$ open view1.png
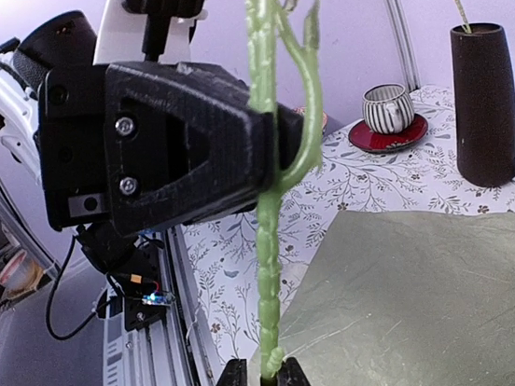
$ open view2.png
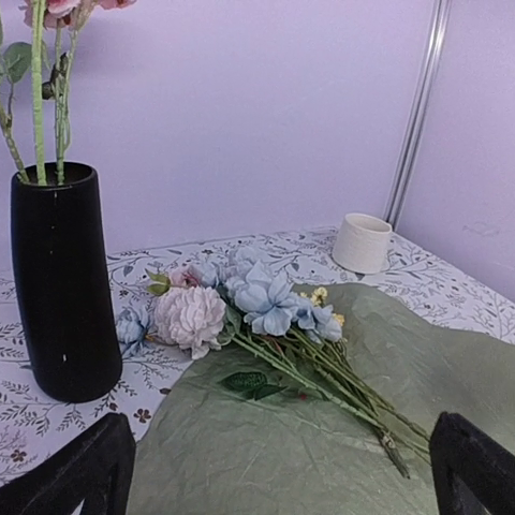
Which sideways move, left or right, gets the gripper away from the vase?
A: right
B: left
A: right
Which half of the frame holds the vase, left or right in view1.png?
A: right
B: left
A: right
